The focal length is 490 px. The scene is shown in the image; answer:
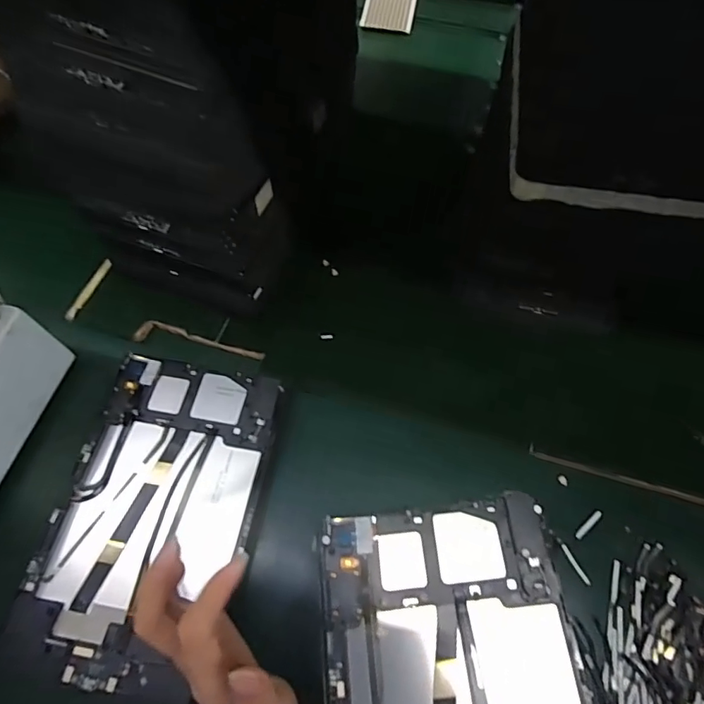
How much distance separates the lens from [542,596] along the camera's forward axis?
310 mm

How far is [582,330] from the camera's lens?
0.47m

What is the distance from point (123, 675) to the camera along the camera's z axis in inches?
13.82

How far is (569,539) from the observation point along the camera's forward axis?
1.319ft

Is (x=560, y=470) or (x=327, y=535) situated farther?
(x=560, y=470)

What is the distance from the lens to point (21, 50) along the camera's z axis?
0.31 metres

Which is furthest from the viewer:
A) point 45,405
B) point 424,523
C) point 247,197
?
point 45,405

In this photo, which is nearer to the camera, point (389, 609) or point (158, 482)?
point (389, 609)

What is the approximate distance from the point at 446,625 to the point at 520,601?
1.91 inches

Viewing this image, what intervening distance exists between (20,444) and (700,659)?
0.56 meters

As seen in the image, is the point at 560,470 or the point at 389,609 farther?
the point at 560,470

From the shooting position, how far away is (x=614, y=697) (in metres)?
0.35

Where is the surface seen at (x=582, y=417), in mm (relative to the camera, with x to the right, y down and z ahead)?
(216, 61, 457)

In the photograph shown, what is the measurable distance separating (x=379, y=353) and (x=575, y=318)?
0.19 meters

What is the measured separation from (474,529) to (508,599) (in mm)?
45

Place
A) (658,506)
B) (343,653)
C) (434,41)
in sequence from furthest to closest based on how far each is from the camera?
1. (434,41)
2. (658,506)
3. (343,653)

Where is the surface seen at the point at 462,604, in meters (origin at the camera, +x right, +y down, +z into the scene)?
(0.070, 0.158, 0.312)

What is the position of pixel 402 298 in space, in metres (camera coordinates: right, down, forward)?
(0.053, -0.055, 0.509)

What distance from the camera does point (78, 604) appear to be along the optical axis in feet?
1.23

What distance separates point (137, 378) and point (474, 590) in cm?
32.7

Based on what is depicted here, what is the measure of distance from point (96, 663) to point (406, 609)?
0.22 meters

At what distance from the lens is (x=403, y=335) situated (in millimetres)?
505

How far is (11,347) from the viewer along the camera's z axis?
403mm
